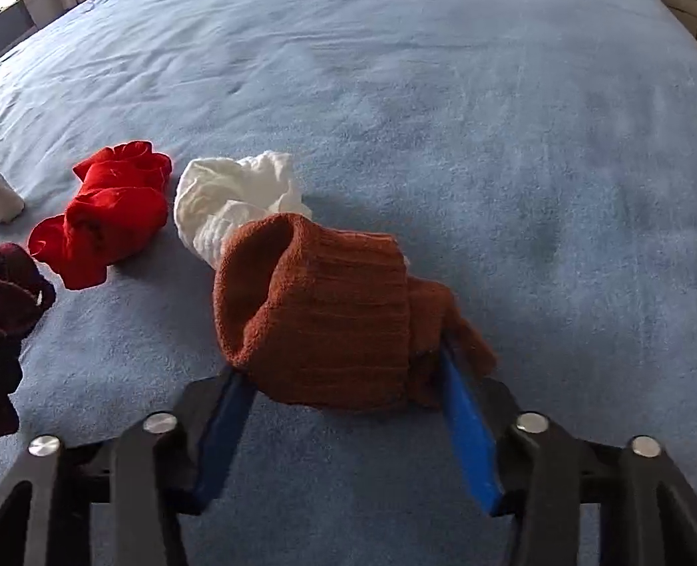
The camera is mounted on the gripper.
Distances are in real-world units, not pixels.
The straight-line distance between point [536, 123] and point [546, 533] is 22 centimeters.
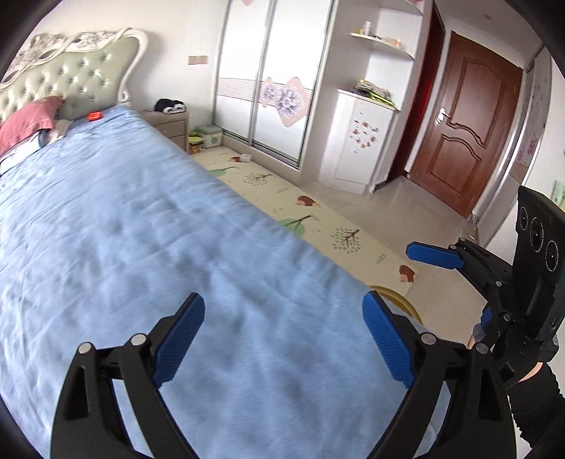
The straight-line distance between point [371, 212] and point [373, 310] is 148 centimeters.
